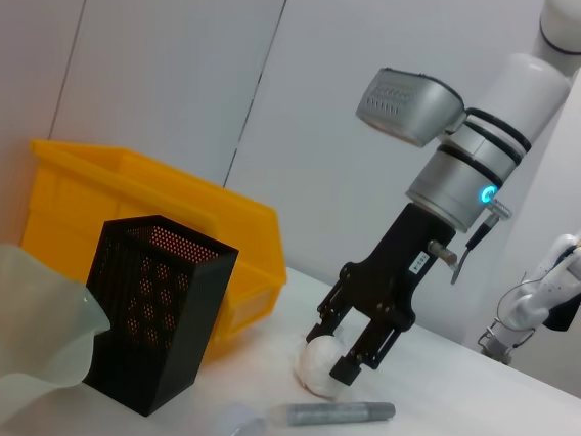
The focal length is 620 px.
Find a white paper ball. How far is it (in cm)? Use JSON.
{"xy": [325, 350], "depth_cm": 50.9}
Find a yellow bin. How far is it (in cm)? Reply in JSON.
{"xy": [88, 184], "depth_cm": 51.3}
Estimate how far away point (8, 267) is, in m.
0.44
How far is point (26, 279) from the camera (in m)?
0.44
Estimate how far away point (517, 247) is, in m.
2.25
